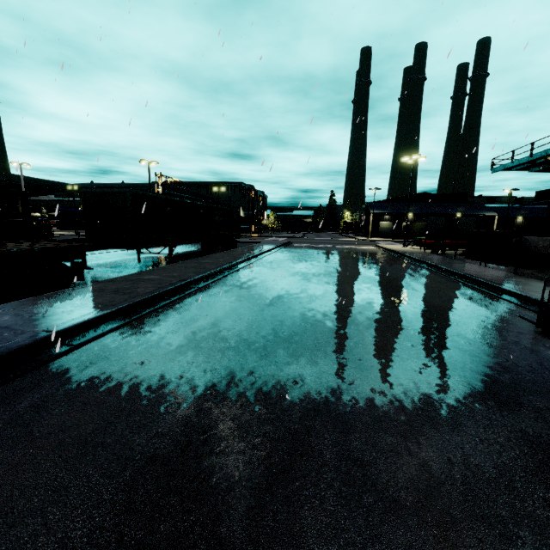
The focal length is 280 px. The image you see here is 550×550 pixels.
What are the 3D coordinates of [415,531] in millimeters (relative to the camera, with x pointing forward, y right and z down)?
(2141, 1094, 1997)

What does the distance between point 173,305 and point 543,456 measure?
762cm

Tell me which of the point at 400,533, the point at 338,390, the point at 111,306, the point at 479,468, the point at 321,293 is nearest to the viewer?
the point at 400,533

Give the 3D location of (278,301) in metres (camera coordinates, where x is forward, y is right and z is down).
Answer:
(8.58, 0.12, 0.82)

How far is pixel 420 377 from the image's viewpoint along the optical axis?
438 centimetres

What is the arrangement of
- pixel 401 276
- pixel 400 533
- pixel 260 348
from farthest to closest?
pixel 401 276 → pixel 260 348 → pixel 400 533

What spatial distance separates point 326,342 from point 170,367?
118 inches

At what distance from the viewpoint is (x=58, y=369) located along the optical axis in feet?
14.1

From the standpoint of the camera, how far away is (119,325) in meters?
6.03

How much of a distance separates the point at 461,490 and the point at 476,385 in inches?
87.2

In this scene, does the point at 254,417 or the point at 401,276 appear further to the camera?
the point at 401,276

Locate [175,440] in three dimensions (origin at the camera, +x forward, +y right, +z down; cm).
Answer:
(297, -107, 179)

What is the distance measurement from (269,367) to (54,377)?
3.21 m

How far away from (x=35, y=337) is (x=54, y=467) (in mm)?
3088

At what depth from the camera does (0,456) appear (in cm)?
271

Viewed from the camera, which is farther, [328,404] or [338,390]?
[338,390]

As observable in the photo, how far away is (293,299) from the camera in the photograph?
8828mm

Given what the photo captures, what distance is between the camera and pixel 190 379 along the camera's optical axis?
414 centimetres

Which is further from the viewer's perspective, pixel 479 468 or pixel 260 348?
pixel 260 348

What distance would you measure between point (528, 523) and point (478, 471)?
483mm

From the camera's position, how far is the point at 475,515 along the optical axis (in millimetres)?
2277

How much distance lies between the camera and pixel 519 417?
11.5 feet

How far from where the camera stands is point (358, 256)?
22.8 meters
